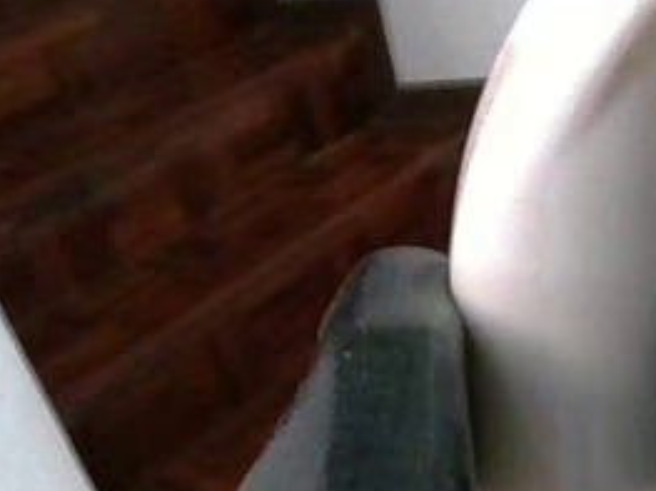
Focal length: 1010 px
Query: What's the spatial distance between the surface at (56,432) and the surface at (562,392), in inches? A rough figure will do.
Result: My estimate is 34 in.
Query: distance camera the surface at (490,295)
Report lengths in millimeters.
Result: That's 79 mm.
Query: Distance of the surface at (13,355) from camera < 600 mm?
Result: No
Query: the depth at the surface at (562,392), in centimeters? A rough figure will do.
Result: 8 cm, roughly.
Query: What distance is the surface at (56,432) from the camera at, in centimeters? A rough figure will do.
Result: Looks like 89 cm.
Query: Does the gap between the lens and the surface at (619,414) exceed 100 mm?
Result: No
